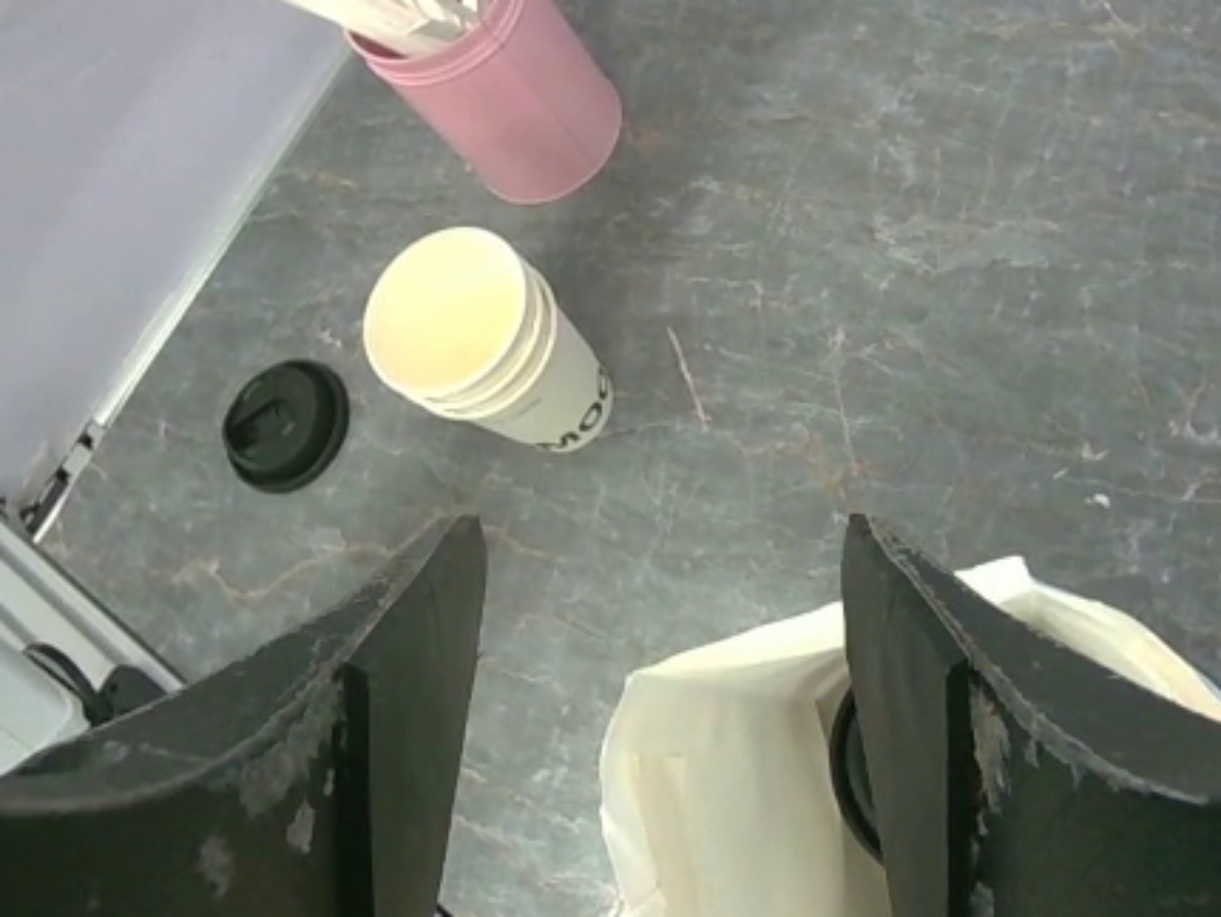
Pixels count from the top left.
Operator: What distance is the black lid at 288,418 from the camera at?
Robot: Maybe 0.709 meters.
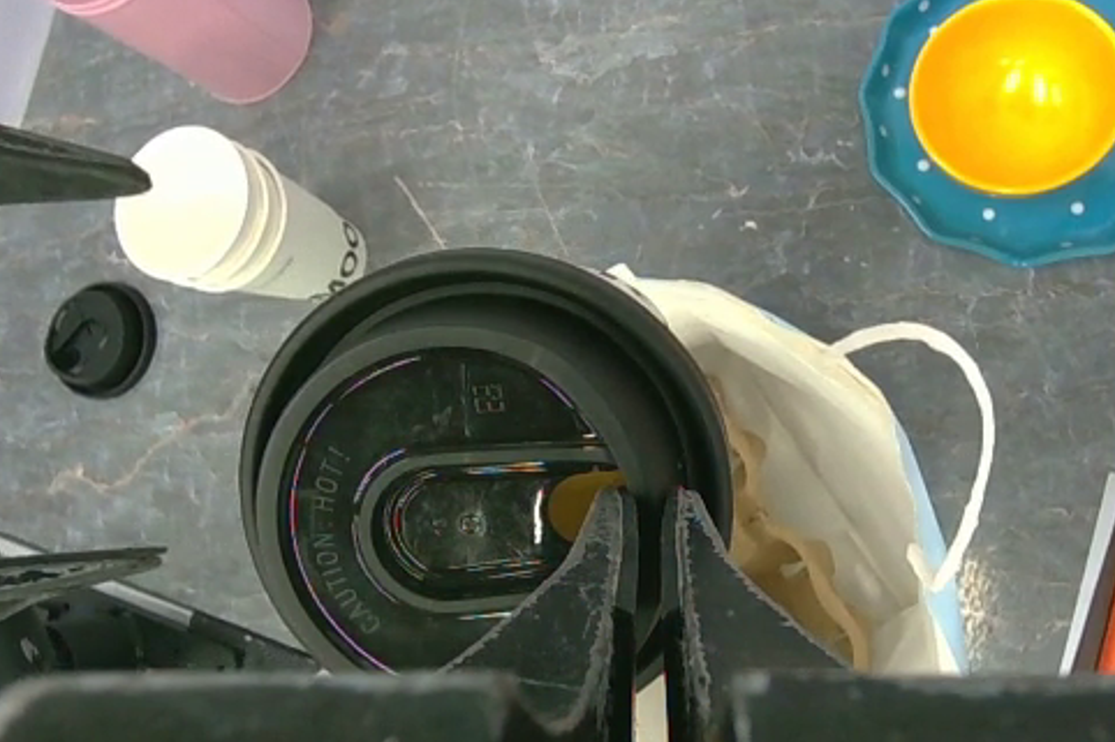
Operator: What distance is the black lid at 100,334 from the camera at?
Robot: Maybe 0.666 meters.
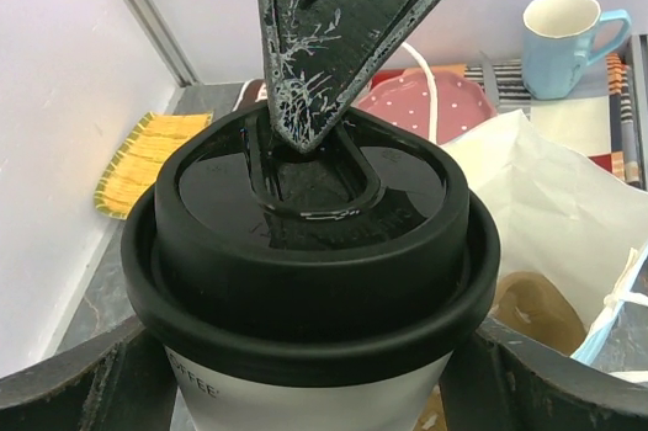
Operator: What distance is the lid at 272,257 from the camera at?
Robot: Maybe 0.079 meters.
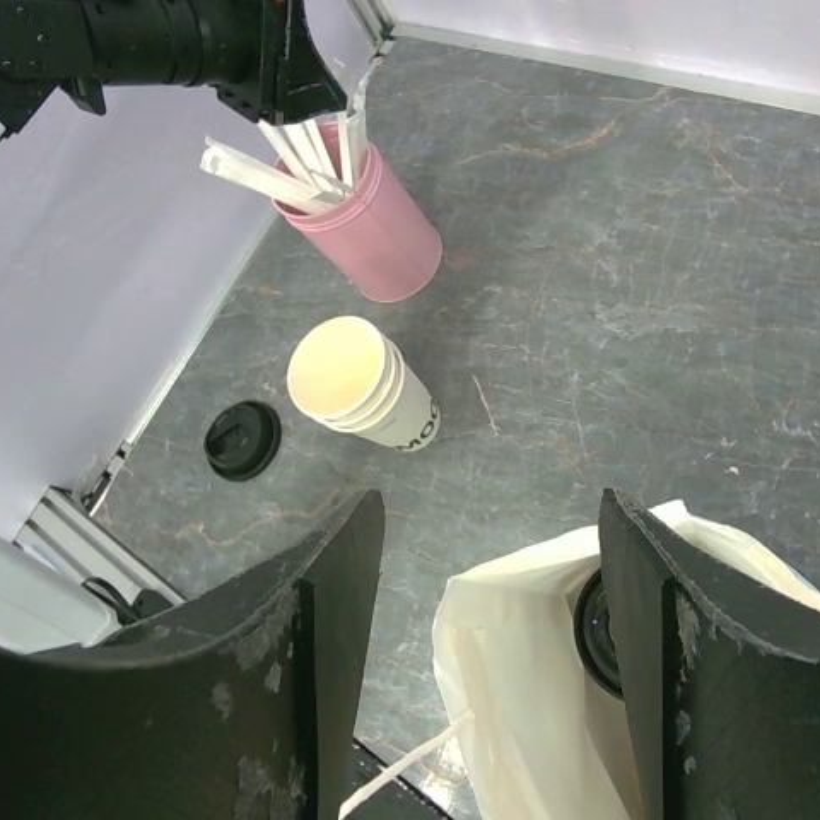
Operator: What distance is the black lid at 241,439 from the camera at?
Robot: Maybe 0.703 meters.
